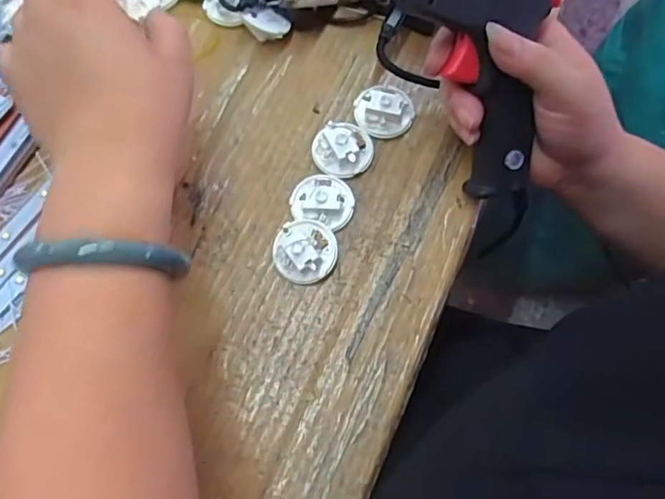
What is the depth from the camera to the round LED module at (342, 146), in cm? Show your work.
Edge pixels: (311, 150), (374, 150)
Physical size across the line of sight ≈ 4.0 cm
Apparent size = 374 - 311 = 63 px
Focal length ≈ 570 px
Distance = focal length · physical size / apparent size = 570 · 4.0 / 63 = 36.2 cm
